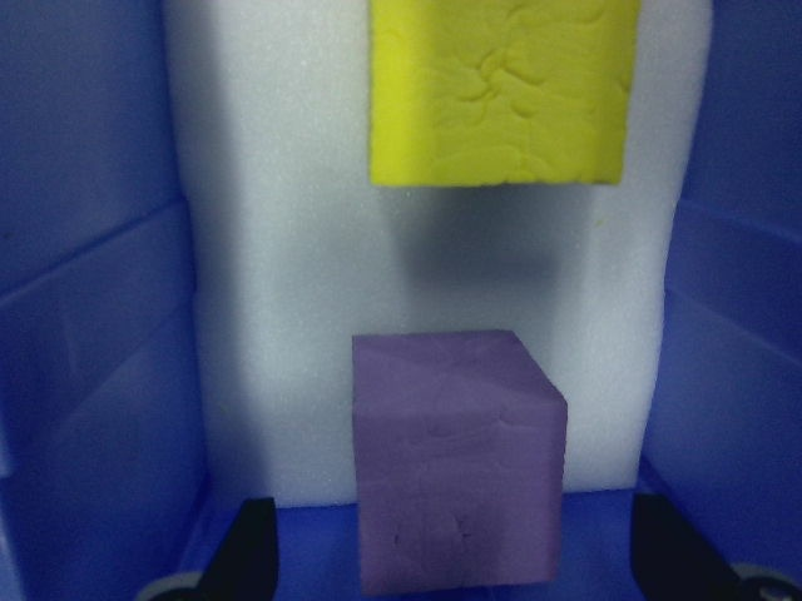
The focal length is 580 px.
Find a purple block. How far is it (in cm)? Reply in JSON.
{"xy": [454, 471], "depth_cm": 15.8}
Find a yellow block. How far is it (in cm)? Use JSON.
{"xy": [500, 89], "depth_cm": 12.6}
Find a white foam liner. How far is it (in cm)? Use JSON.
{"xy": [271, 313], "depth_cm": 20.1}
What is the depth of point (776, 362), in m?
0.159
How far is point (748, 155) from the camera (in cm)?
16.6
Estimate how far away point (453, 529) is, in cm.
16.4
